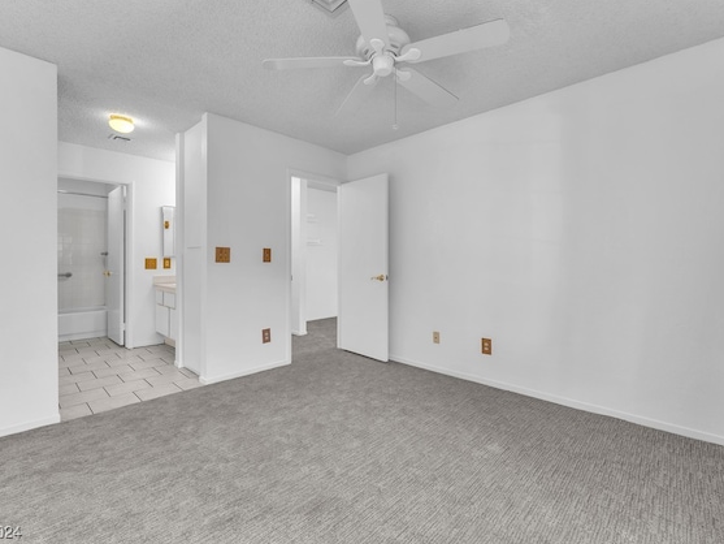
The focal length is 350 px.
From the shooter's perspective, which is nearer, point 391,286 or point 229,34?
point 229,34

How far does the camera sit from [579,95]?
98.1 inches

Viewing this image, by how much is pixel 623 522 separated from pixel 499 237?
6.59ft

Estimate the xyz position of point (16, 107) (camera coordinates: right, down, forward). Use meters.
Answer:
(-2.13, -1.01, 2.17)

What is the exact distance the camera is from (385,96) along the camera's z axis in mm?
2680

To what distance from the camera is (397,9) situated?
1.73 m

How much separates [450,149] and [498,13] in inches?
59.0

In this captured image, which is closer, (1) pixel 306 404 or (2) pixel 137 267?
(1) pixel 306 404

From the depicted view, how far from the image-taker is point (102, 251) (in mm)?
5201

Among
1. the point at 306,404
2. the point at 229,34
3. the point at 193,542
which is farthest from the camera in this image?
the point at 306,404

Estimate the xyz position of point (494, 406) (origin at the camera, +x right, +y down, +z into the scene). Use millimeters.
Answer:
(978, 990, 2573)

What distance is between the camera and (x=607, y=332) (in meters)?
2.41

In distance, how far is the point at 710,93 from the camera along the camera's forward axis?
2.04m

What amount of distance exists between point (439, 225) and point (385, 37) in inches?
78.8

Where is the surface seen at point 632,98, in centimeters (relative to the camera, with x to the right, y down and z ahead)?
(178, -114, 228)

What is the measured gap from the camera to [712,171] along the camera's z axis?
6.68 ft

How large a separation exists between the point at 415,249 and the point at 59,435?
119 inches

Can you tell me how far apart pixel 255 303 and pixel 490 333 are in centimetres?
217

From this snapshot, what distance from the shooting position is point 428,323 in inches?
136

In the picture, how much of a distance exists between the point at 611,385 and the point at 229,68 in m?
3.35

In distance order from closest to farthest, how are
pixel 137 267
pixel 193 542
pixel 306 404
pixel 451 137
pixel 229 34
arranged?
pixel 193 542 → pixel 229 34 → pixel 306 404 → pixel 451 137 → pixel 137 267

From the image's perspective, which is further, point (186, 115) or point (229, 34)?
point (186, 115)

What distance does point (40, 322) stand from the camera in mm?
2263
